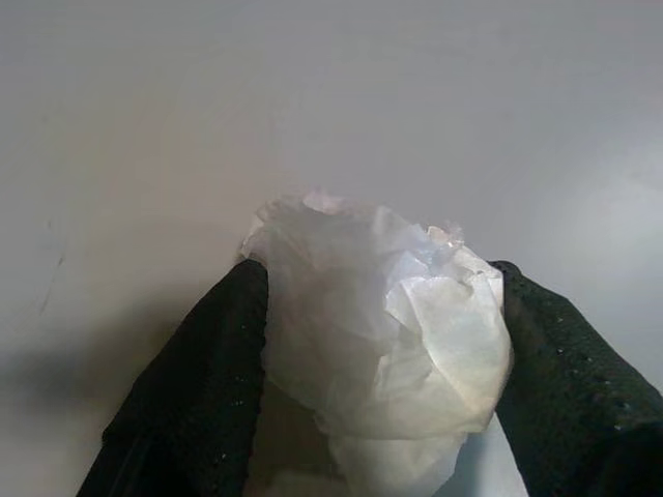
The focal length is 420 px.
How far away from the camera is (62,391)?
0.108 meters

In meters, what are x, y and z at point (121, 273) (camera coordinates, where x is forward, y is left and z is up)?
(0.121, 0.062, -0.008)

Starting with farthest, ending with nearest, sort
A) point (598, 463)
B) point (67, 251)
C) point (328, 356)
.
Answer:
point (67, 251), point (328, 356), point (598, 463)

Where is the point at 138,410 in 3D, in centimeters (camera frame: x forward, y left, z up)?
(6.1, 2.9, -2.4)

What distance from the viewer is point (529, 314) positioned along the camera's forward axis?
2.99 inches

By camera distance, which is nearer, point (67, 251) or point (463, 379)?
point (463, 379)

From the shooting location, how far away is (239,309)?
0.253ft

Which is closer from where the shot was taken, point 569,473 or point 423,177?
point 569,473

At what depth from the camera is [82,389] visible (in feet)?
0.355

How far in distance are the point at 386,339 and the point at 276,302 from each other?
0.089 feet

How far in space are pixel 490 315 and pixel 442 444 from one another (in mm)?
25

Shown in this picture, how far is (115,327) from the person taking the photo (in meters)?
0.115

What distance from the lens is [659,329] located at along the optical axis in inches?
4.46

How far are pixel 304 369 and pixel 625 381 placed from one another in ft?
0.179

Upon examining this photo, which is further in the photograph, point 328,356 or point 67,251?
point 67,251

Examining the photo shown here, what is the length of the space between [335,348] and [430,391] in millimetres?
20

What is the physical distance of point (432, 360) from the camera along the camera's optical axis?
0.238 feet

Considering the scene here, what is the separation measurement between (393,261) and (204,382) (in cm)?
4.0

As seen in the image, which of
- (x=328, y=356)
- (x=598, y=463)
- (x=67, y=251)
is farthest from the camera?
(x=67, y=251)

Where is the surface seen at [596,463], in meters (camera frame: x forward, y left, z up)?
(0.061, -0.039, -0.032)

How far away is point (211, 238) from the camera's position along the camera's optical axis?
0.402 feet

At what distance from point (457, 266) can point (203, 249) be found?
7.3 centimetres

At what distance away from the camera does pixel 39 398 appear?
0.352ft
